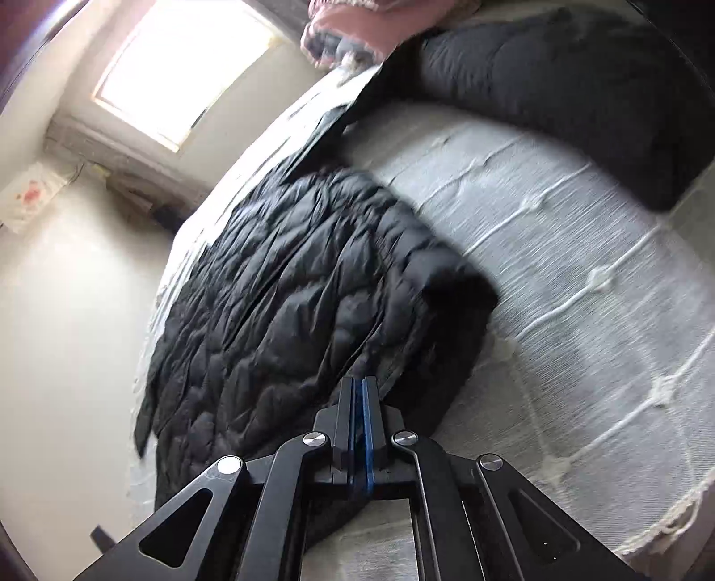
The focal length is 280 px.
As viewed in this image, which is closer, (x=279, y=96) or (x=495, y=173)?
(x=495, y=173)

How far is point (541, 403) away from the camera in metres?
0.105

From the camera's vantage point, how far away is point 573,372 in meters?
0.100

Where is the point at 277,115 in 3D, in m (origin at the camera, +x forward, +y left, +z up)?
(2.036, 0.774, 1.864)

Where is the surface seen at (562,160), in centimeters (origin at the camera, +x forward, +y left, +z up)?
(14.2, -15.4, 11.5)

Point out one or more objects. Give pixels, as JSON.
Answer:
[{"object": "window", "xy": [188, 72]}, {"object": "dark pillow", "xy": [581, 90]}, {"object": "jacket", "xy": [291, 304]}]

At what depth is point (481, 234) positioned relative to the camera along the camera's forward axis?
16.6 cm

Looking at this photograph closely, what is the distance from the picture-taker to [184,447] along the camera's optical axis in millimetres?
266

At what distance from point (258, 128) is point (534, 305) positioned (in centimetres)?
283.3

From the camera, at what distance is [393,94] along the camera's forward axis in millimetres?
341

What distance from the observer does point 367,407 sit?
0.299ft

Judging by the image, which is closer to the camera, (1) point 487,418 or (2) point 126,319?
(1) point 487,418

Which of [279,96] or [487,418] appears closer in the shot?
[487,418]

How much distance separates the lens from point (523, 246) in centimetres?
14.4

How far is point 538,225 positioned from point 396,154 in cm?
19.7

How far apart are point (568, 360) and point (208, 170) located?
3.045 meters

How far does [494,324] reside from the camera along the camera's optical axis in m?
0.138

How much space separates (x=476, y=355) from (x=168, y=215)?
301.9cm
